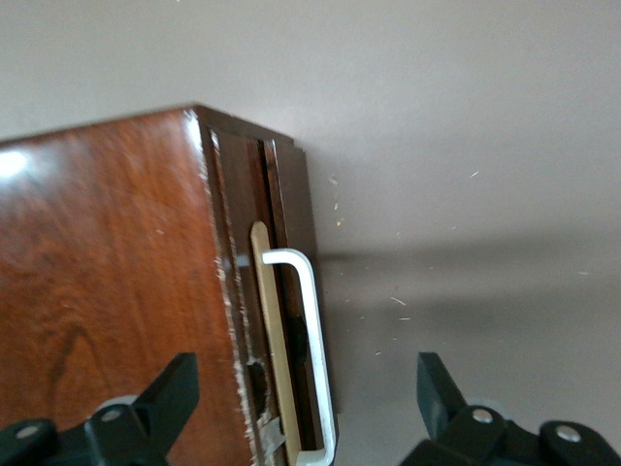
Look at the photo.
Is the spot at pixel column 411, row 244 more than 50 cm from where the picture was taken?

Nope

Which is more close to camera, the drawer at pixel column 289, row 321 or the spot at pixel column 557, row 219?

The drawer at pixel column 289, row 321

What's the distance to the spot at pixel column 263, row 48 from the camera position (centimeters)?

Approximately 38 cm

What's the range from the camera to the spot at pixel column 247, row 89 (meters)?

Approximately 0.39 m

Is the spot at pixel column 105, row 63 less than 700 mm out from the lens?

Yep

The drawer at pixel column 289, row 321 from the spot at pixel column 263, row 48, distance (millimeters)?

Approximately 278 mm

